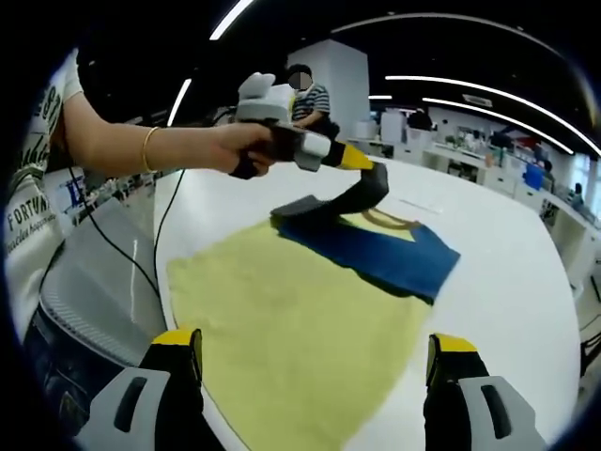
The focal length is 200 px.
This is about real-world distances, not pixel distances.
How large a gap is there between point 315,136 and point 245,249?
21.8 centimetres

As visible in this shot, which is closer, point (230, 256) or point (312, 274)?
point (312, 274)

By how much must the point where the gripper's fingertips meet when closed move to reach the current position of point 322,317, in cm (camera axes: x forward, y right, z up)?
(8.1, 0.1, -2.7)

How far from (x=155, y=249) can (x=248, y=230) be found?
227mm

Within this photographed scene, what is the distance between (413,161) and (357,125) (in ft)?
3.180

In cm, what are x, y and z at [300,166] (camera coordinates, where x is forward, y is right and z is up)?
(21.8, -1.3, 8.7)

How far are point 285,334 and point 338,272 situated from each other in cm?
11.5

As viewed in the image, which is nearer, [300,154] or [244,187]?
[300,154]

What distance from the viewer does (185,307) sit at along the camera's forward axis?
21.8 cm

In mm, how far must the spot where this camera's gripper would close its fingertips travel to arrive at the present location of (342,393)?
76

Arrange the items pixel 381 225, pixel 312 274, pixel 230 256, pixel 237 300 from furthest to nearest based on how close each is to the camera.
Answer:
pixel 381 225, pixel 230 256, pixel 312 274, pixel 237 300

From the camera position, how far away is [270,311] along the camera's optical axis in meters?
0.219

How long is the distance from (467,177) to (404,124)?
2855 millimetres

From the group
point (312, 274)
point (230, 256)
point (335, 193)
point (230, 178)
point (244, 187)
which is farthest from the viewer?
point (230, 178)

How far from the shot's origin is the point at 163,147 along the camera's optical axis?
0.557 ft

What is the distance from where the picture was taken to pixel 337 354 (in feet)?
0.554

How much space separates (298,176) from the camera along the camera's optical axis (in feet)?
2.384

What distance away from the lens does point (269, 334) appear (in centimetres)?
19.2

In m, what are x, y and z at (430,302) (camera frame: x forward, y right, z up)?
(0.201, 0.142, -0.071)

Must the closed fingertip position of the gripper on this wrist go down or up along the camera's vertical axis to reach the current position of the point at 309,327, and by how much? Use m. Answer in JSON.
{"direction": "down", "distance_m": 0.035}

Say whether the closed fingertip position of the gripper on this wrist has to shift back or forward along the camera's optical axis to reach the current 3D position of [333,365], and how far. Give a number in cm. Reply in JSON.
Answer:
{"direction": "forward", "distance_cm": 3.2}

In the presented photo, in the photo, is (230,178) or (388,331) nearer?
(388,331)

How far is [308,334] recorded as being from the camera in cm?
19.2

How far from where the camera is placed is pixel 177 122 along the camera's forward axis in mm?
3556

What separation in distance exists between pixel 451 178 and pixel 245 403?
104.7 cm

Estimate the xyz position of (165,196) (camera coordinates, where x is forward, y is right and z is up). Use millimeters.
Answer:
(704, -654, 206)

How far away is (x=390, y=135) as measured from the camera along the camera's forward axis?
2.129m
